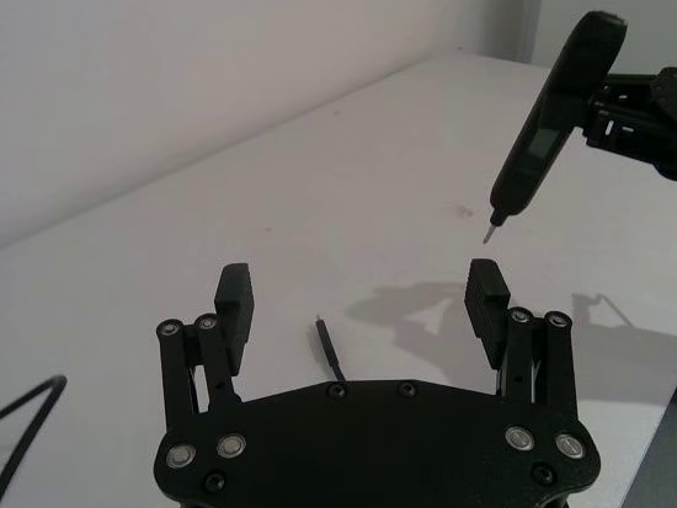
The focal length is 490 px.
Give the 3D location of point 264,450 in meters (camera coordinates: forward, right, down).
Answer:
(0.104, -0.016, 0.042)

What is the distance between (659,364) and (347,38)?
2.045ft

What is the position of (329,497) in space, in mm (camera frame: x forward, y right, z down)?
(95, -2, 48)

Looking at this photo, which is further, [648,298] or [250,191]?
[250,191]

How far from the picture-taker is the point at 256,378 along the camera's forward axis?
35.7 centimetres

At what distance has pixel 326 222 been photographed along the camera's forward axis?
1.655ft

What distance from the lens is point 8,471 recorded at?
313 mm

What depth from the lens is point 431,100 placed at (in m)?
0.748

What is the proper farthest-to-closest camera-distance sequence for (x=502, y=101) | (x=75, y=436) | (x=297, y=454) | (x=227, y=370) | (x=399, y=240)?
(x=502, y=101), (x=399, y=240), (x=75, y=436), (x=227, y=370), (x=297, y=454)

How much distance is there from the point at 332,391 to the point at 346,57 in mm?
731

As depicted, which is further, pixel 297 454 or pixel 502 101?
pixel 502 101

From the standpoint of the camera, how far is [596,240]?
438 millimetres

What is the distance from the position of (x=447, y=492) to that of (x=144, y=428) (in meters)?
0.292

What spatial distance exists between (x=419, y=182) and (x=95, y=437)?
39.6 cm

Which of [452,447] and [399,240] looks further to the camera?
[399,240]

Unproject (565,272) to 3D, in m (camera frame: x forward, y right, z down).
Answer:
(0.407, 0.192, 0.016)

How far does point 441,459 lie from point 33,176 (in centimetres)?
54.5

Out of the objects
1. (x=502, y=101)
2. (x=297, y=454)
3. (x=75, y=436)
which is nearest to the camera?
(x=297, y=454)

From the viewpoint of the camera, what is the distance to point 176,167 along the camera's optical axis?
0.644m

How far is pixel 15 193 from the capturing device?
0.498 metres

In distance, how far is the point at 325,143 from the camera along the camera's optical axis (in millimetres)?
653

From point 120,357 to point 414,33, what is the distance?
29.54 inches

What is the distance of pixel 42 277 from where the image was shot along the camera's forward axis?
465mm
